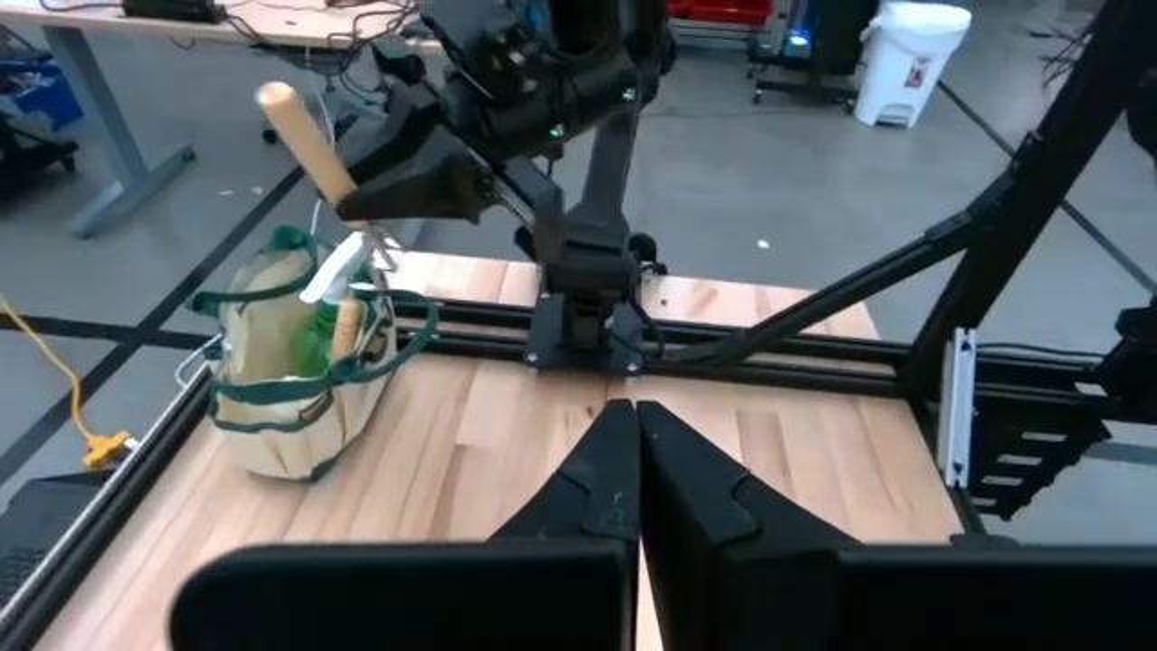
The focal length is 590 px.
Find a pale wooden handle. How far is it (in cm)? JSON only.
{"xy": [279, 100], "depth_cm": 26.3}
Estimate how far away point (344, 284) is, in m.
0.504
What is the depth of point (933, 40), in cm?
312.4
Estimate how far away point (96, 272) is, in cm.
203.4
